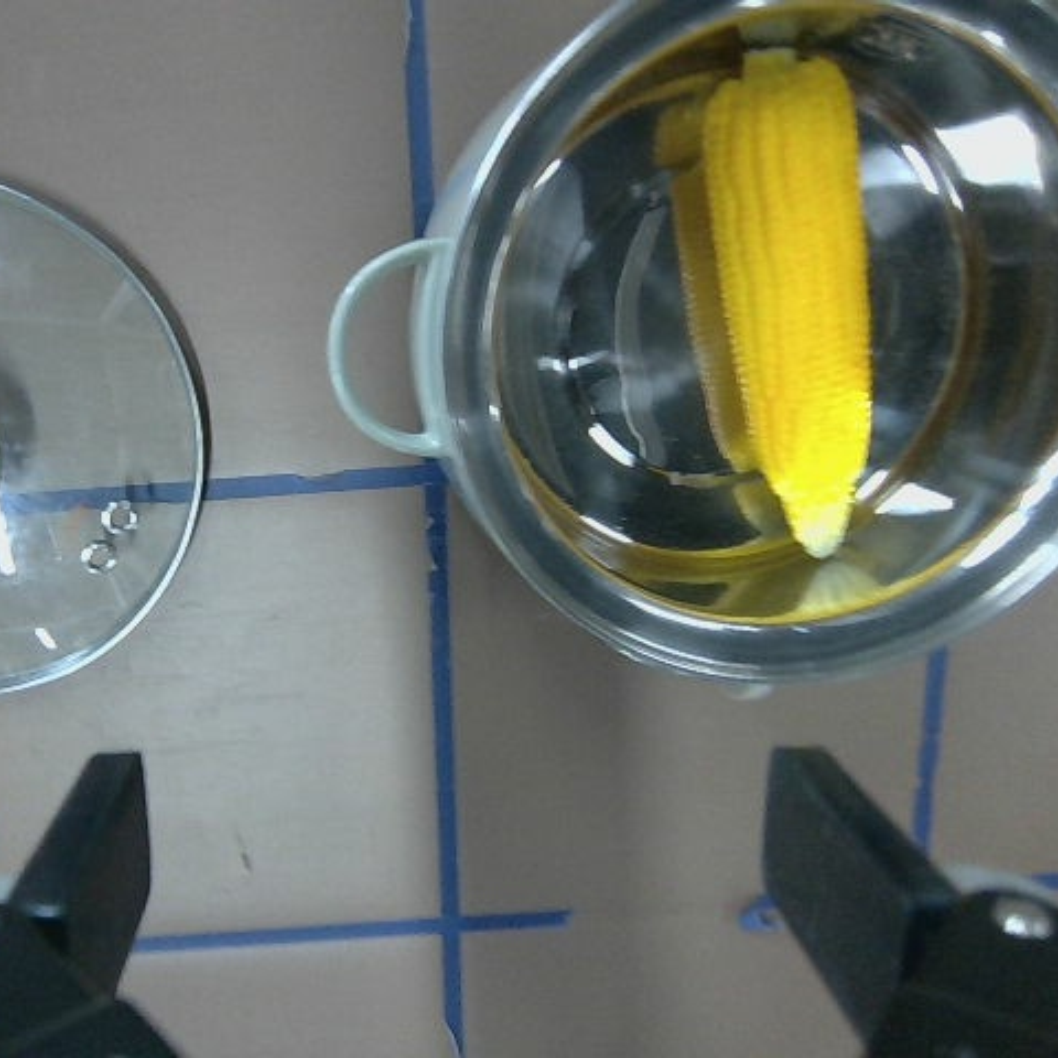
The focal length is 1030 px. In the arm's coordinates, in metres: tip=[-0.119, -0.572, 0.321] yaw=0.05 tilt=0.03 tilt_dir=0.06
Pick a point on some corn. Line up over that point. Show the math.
Corn: at (781, 126)
Where the gripper would land: (402, 468)
Offset right in the image ≈ 0.130 m
Offset up in the image ≈ 0.130 m
Image right, in the arm's axes = (cos(yaw), sin(yaw)) = (cos(0.05), sin(0.05)) = (0.999, 0.050)
Image up, in the arm's axes = (-sin(yaw), cos(yaw)) = (-0.050, 0.999)
Move = offset right × image right + offset up × image up = 0.130 × (0.999, 0.050) + 0.130 × (-0.050, 0.999) = (0.123, 0.136) m
Goal = tip + move = (-0.119, -0.572) + (0.123, 0.136) = (0.004, -0.436) m
Distance to move = √(0.123² + 0.136²) = 0.183 m
Lined up before moving (within 0.02 m)? 0.183 ≥ 0.02, so no
